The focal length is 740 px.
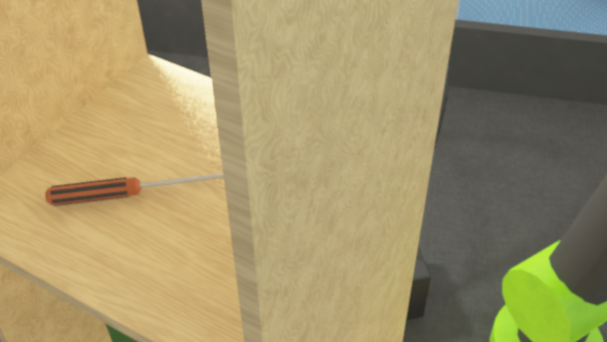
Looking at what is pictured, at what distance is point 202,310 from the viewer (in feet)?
1.718

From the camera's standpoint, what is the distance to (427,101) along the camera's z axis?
540 mm

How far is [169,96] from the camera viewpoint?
0.689 meters

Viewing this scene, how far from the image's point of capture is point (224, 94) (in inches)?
11.56

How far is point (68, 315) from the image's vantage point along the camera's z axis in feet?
2.550

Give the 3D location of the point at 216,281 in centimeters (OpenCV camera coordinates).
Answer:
(-6.3, 8.0, 54.1)

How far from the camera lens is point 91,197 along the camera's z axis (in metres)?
0.588

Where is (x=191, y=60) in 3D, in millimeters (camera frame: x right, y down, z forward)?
(-190, -187, 1267)

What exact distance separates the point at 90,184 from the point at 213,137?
0.115m

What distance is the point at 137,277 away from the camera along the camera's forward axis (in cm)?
54.4

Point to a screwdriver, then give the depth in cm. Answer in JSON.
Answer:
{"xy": [109, 189], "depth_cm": 58.9}

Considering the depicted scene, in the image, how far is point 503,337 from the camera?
0.842 metres
